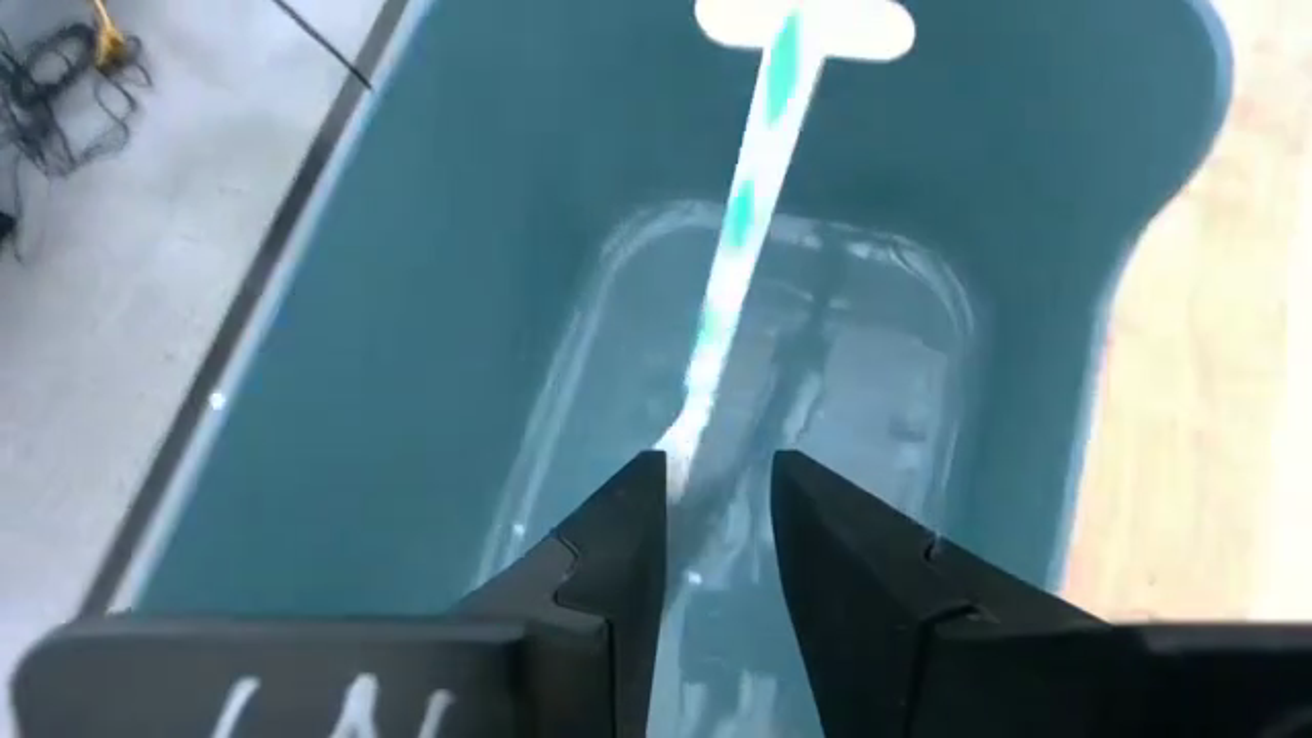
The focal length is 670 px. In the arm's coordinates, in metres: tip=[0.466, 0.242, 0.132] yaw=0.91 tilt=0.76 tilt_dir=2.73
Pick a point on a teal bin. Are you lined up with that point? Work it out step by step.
Teal bin: pixel (439, 380)
Going straight down, the gripper lands at: (775, 566)
Error right in the image ≈ -0.094 m
Error up in the image ≈ 0.051 m
Image right, in the arm's axes = (cos(yaw), sin(yaw)) = (cos(0.91), sin(0.91)) = (0.614, 0.790)
Image up, in the arm's axes = (-sin(yaw), cos(yaw)) = (-0.790, 0.614)
Move = error right × image right + error up × image up = -0.094 × (0.614, 0.790) + 0.051 × (-0.790, 0.614) = (-0.098, -0.043) m
New position = tip + move = (0.466, 0.242) + (-0.098, -0.043) = (0.368, 0.199) m
Distance to move = √((-0.098)² + (-0.043)²) = 0.107 m
Lined up (within 0.02 m)? 0.107 ≥ 0.02, so no
